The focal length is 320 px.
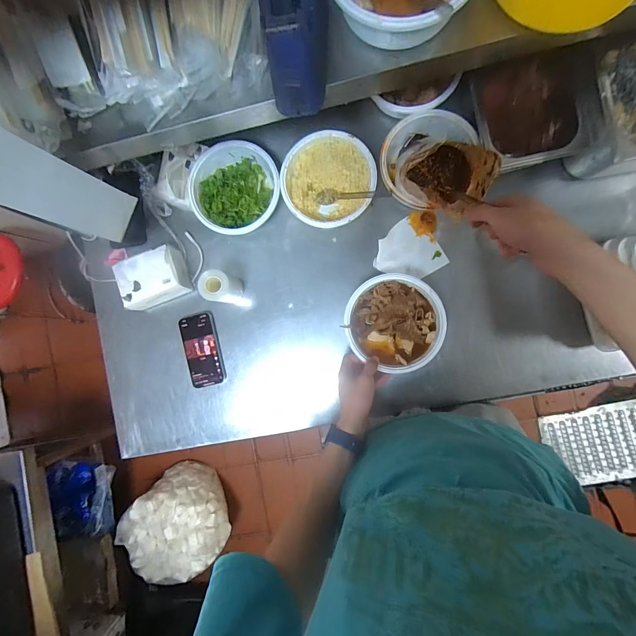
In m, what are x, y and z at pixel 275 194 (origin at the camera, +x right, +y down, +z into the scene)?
(-0.078, -0.227, 0.595)

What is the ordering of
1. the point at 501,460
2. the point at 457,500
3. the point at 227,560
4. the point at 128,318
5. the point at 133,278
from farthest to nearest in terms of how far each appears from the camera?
the point at 128,318 > the point at 133,278 > the point at 501,460 > the point at 227,560 > the point at 457,500

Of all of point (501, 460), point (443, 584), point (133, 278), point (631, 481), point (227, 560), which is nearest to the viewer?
point (443, 584)

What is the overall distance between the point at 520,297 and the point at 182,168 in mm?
666

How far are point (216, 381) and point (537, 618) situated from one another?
1.844 feet

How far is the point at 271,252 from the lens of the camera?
0.63 m

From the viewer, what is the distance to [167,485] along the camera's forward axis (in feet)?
4.41

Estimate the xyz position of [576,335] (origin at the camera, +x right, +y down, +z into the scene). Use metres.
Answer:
(0.457, 0.031, 0.573)

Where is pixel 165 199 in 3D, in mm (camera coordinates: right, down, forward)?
(-297, -232, 632)

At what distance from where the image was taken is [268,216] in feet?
2.04

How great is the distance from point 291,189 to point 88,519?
147.9 centimetres

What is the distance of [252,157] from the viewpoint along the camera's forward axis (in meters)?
0.63

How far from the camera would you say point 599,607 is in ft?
0.65

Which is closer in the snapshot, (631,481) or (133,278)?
(133,278)

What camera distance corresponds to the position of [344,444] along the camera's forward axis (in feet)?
1.53

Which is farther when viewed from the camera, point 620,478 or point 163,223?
point 620,478

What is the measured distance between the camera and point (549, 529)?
26.4 cm

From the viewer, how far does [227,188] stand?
0.63 metres

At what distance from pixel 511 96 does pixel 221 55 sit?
498mm

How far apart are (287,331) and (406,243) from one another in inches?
11.25

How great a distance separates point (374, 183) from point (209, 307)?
1.308 feet

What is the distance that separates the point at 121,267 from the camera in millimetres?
607

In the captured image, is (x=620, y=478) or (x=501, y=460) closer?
(x=501, y=460)
